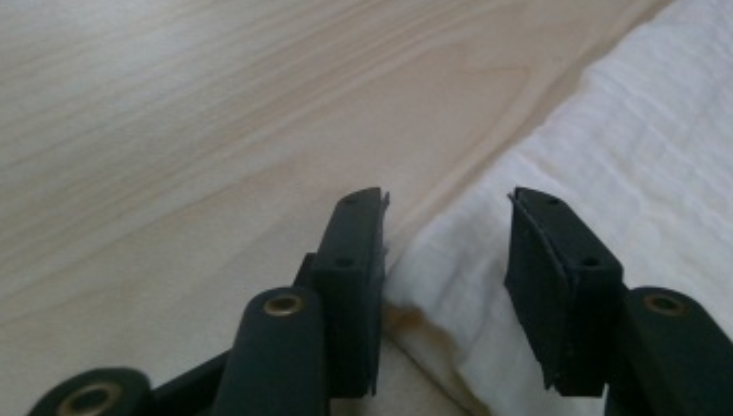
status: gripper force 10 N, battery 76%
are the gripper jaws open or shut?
open, with a gap between them

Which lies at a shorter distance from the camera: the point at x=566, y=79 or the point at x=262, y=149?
the point at x=262, y=149

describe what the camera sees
Two black gripper fingers are held apart over the corner of a white, wrinkled cloth lying on a pale wood-grain surface.

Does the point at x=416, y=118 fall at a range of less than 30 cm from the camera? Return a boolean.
true

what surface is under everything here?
It's a light surface with a wood-grain pattern.

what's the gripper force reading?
10 N

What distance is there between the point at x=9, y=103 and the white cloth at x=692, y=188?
19.1 cm

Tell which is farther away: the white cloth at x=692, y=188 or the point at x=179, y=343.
the white cloth at x=692, y=188

